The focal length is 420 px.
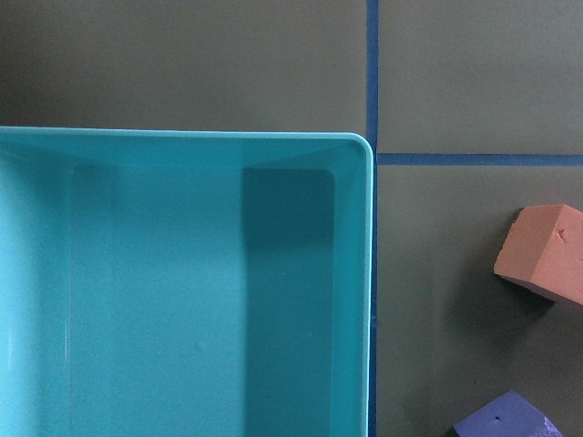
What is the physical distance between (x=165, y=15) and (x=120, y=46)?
0.151 ft

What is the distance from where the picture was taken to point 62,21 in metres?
0.355

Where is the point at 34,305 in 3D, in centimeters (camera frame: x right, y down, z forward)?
(-20.0, 6.6, 32.9)

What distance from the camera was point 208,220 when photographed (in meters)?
0.357

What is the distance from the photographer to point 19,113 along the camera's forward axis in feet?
1.166

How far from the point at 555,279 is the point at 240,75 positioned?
0.952 ft

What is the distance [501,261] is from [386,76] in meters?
0.182

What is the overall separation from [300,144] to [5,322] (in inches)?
9.69

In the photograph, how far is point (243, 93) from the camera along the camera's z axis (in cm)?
35.7

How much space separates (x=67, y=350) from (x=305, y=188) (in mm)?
243

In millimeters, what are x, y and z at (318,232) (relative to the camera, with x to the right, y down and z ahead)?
(22, 10, 358)

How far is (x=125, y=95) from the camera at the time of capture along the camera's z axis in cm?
35.6

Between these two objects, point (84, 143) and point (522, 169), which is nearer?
point (84, 143)

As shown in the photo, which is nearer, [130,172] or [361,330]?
[361,330]

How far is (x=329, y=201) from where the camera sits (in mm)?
358

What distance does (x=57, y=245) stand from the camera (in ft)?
1.142

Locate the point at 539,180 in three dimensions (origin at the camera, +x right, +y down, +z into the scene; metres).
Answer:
(0.211, -0.034, 0.361)

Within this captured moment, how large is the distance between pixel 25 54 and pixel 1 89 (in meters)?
0.036

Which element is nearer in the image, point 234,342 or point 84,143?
point 84,143

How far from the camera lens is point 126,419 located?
1.175 ft

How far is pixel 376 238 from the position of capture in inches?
14.19
